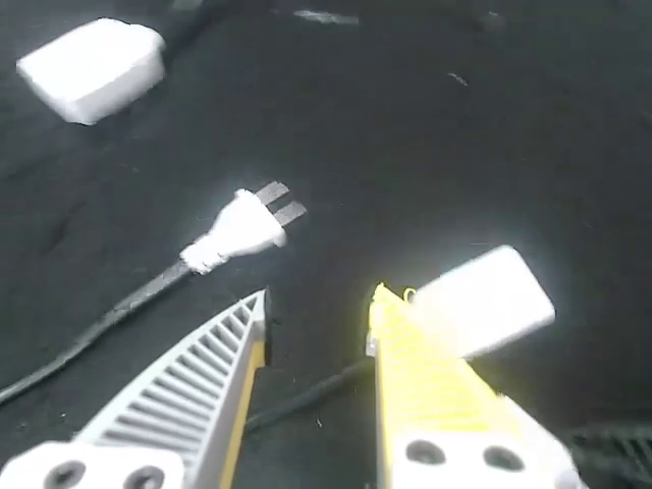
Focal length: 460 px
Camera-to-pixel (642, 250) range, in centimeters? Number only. 22.3
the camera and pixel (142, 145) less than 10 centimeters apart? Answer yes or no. No.
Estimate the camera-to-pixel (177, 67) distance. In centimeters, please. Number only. 25.0
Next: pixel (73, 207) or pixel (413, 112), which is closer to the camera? pixel (73, 207)
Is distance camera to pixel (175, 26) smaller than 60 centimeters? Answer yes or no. Yes.
